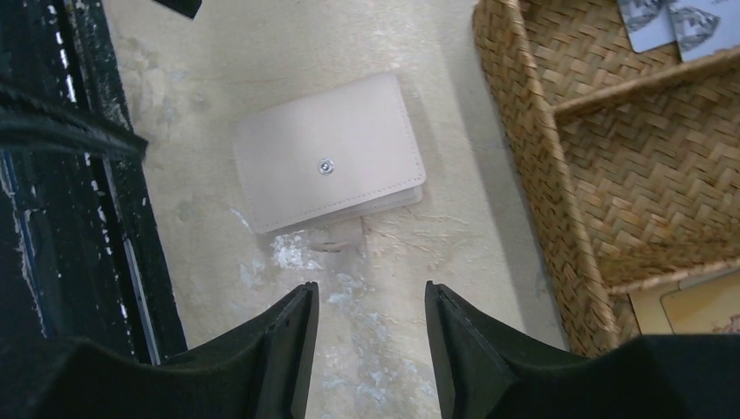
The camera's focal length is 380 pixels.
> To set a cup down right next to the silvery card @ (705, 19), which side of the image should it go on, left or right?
Right
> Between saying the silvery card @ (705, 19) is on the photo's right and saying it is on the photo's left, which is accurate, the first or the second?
The first
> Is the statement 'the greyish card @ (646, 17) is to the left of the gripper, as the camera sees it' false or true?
False
